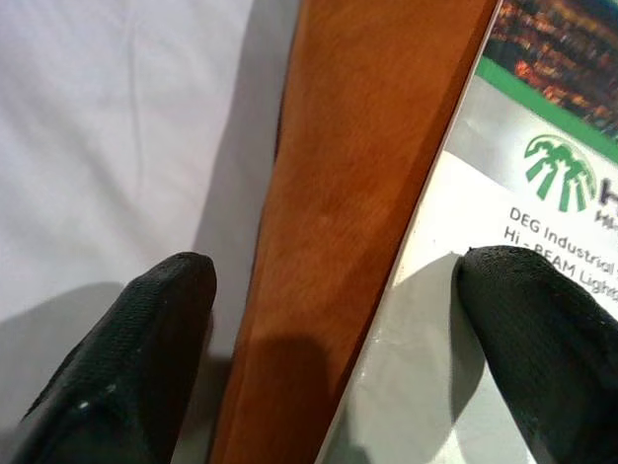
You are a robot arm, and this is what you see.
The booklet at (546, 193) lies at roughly 11.9 cm from the camera.
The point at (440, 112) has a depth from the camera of 12.2 cm.
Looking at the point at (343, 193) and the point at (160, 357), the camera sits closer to the point at (160, 357).
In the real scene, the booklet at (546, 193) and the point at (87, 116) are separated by 14.7 cm, point to point.
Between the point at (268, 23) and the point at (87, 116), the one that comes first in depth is the point at (87, 116).
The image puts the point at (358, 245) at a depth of 10.7 cm.
